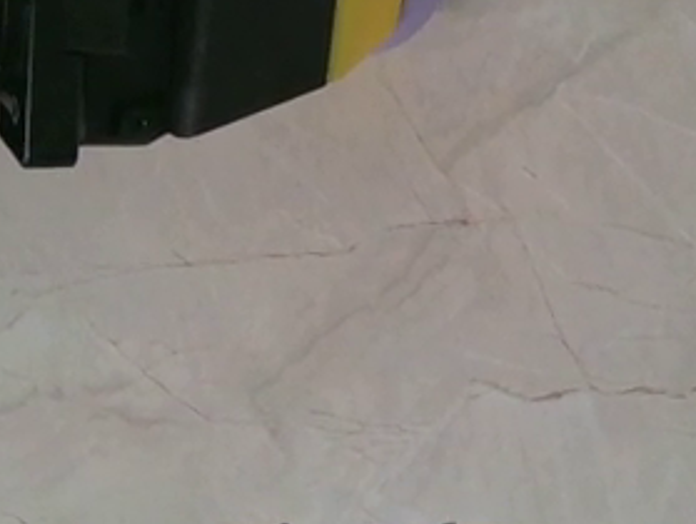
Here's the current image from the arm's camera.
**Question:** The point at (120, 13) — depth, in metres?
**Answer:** 0.19 m, roughly.

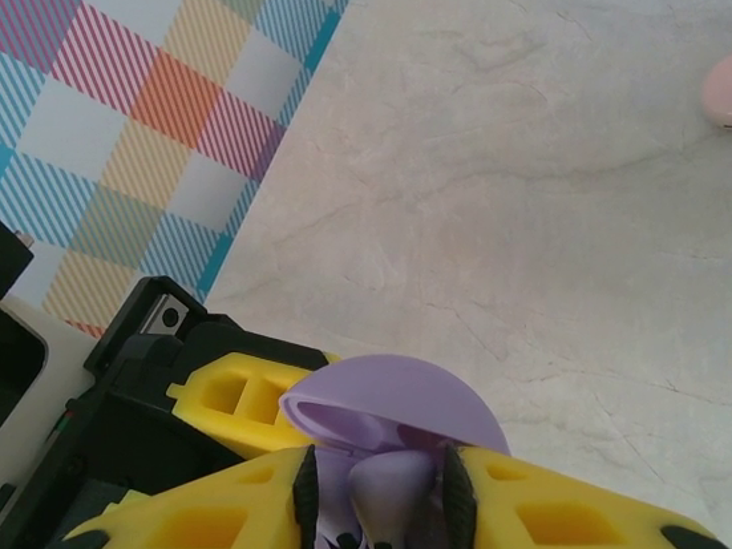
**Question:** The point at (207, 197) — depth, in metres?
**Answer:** 0.71 m, roughly.

